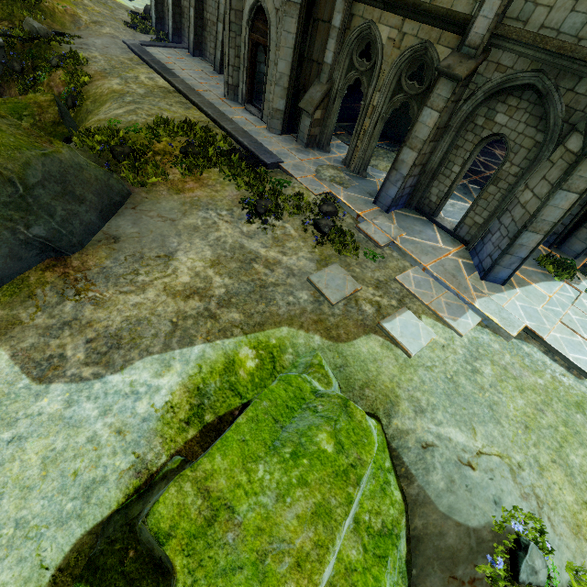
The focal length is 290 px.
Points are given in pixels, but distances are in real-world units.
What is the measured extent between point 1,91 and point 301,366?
21.0 meters

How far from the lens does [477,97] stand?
7.80 meters

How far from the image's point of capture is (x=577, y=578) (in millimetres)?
4887

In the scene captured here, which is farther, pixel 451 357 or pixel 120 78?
pixel 120 78

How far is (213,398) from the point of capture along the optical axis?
537 centimetres

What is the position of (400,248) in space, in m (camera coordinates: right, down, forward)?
(3.20, -1.36, 8.79)

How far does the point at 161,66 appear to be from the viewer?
1561 centimetres

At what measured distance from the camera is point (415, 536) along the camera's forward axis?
5.08 m

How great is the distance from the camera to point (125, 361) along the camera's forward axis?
17.7ft

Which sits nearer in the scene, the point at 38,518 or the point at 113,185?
the point at 38,518

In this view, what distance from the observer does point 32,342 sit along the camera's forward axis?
5301 millimetres

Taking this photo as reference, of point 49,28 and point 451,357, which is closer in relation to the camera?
point 451,357

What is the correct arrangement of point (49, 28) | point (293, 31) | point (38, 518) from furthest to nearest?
1. point (49, 28)
2. point (293, 31)
3. point (38, 518)

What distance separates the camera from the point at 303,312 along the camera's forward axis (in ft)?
22.6

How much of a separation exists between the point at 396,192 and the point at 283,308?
5713mm

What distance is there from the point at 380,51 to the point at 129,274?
990 cm

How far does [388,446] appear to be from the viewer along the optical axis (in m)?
5.49

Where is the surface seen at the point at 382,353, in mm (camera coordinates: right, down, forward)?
(1945, 1306, 6383)

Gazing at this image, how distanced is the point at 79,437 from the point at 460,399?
6865 mm

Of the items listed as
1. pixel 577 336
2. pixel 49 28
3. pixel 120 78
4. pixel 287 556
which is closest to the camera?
pixel 287 556

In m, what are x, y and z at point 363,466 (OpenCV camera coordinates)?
(0.95, 2.34, 3.97)

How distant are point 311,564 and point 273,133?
13954mm

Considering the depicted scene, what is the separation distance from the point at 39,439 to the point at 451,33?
12.4 metres
